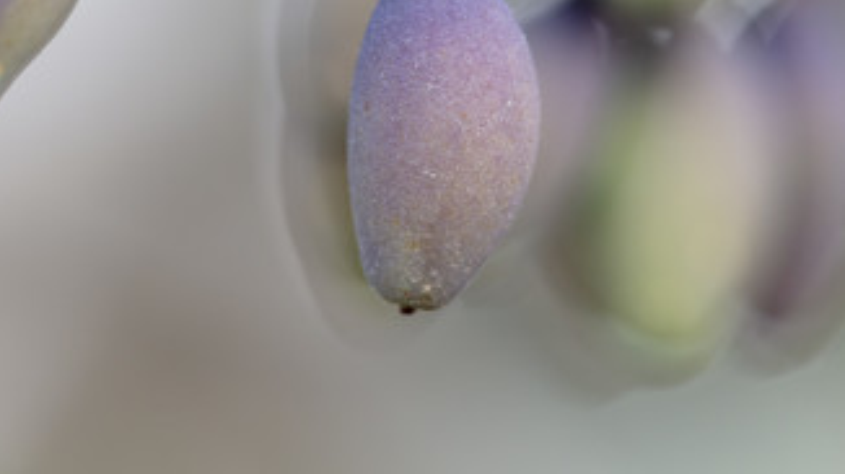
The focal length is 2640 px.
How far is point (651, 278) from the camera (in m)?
0.13
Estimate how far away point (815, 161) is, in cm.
13.7
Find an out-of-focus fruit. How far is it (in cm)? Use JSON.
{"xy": [677, 200], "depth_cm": 13.2}
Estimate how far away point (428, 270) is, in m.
0.10
